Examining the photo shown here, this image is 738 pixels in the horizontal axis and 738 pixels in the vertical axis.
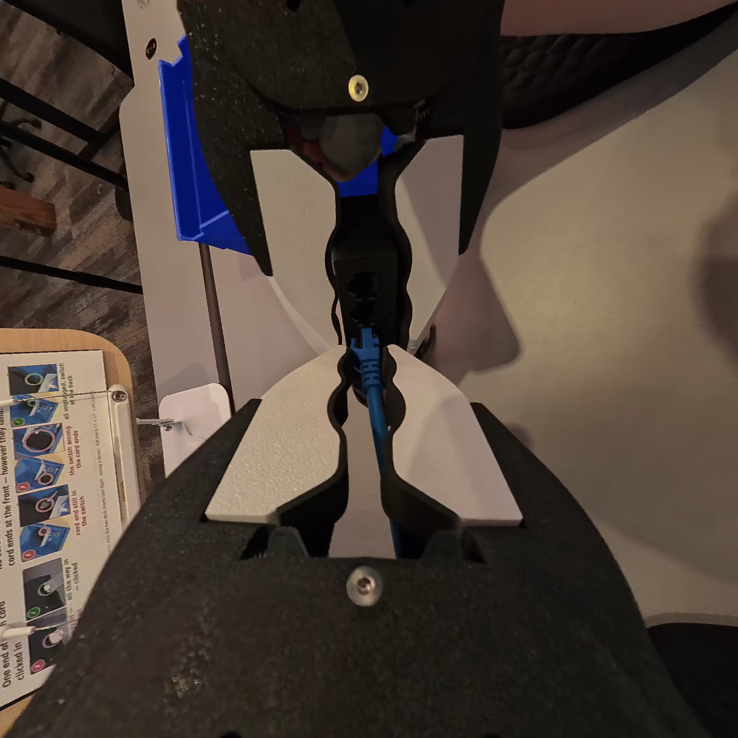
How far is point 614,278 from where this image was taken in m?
0.25

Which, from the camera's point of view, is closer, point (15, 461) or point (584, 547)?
point (584, 547)

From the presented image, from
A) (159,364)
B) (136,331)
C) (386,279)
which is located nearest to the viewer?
(386,279)

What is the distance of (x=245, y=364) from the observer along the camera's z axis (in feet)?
1.40

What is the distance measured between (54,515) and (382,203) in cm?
37.9

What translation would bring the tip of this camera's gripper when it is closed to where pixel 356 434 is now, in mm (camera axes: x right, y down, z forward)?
(-14, 82, 205)

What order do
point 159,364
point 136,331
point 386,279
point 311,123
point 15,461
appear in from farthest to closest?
point 136,331
point 159,364
point 15,461
point 386,279
point 311,123

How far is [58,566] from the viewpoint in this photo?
0.890 feet

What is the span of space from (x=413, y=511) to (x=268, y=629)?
0.115 feet

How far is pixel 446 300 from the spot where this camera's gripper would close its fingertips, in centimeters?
18.8

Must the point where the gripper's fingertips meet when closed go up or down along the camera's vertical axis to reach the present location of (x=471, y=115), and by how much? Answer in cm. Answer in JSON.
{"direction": "up", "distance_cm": 7.6}

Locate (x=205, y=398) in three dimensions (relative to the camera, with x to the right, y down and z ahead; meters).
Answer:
(-0.241, 0.044, 0.457)

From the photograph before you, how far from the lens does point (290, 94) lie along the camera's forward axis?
3.49 inches

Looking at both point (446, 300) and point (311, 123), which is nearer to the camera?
point (311, 123)

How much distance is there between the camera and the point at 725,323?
0.715 feet

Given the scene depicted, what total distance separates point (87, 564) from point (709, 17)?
2.131 ft

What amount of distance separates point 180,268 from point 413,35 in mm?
518

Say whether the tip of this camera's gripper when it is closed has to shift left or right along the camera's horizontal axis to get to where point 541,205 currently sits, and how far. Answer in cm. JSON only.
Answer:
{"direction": "right", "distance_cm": 15.0}

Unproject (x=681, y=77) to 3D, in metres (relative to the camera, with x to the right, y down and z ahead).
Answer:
(0.231, -0.216, 0.229)

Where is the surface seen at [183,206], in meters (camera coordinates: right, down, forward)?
(-0.203, -0.178, 0.339)

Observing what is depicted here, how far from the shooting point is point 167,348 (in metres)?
0.51

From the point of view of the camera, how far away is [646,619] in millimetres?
236

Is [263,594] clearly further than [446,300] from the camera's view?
No

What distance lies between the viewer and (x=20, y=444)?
273mm

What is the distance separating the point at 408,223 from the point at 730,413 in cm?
27.2

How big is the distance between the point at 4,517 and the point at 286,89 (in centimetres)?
38.7

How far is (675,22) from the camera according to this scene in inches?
7.98
